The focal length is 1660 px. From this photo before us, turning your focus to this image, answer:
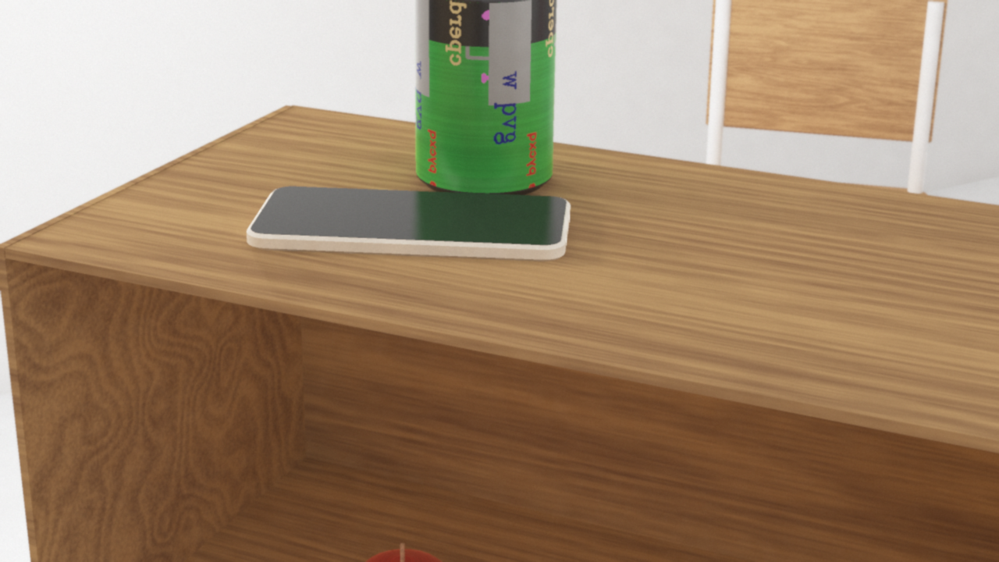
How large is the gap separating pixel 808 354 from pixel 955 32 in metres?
3.898

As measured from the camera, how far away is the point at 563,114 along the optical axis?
3798 millimetres

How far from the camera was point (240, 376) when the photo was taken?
1.020m

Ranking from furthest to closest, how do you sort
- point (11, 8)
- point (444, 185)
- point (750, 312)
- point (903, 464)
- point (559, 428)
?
point (11, 8)
point (559, 428)
point (903, 464)
point (444, 185)
point (750, 312)

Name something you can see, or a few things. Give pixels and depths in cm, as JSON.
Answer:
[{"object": "phone", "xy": [412, 223], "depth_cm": 81.0}]

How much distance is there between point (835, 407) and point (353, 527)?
1.503 feet

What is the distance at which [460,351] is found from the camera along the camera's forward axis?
1.036 meters

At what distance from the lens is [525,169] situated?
0.866 metres

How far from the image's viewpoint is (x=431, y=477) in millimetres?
1079

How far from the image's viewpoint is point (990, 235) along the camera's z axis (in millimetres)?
827

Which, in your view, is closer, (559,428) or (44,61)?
(559,428)

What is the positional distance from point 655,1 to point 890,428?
327.2 cm

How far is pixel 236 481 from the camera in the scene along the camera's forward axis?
103.6 cm

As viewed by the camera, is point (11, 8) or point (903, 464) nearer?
point (903, 464)

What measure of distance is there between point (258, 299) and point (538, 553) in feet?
1.098

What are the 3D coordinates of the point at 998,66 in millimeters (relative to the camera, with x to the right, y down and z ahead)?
(1358, -583, 4506)

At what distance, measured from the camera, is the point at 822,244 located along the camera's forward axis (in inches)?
31.99

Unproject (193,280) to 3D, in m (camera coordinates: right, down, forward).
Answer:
(-0.141, 0.000, 0.761)
